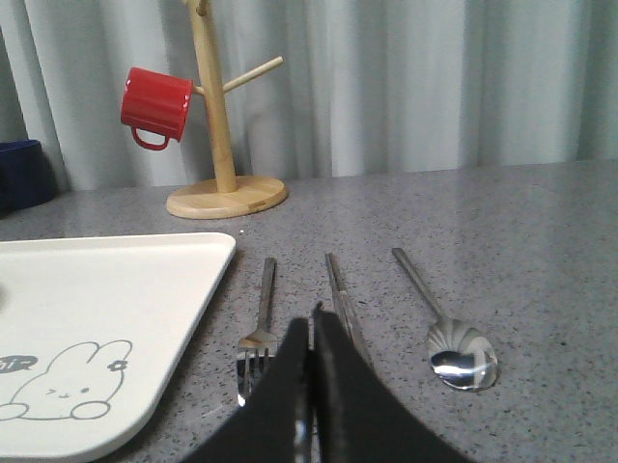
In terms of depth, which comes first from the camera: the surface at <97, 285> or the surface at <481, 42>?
That would be the surface at <97, 285>.
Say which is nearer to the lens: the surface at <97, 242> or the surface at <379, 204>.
The surface at <97, 242> sits closer.
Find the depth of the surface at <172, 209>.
The depth is 55.6 cm.
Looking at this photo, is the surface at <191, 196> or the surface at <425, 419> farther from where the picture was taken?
That would be the surface at <191, 196>.
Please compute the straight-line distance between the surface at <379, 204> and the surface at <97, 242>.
Straight line: 29.9 cm.
